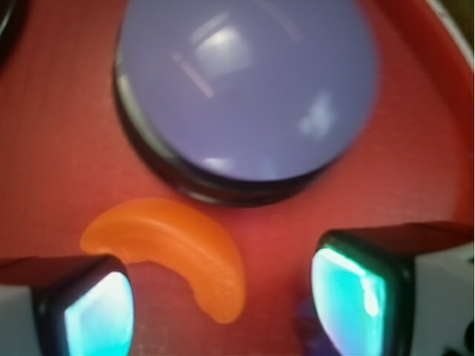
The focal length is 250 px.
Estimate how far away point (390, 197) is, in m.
0.099
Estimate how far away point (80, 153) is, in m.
0.086
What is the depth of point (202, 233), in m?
0.082
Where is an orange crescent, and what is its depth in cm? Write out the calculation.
Pixel: (174, 251)
Opposite edges: (105, 212), (246, 286)
Size in pixels = √((246 - 105)² + (286 - 212)²) = 159 px
True size ≈ 5.4 cm
Depth = focal length × true size / size in pixels = 250 × 5.4 / 159 = 8.5 cm
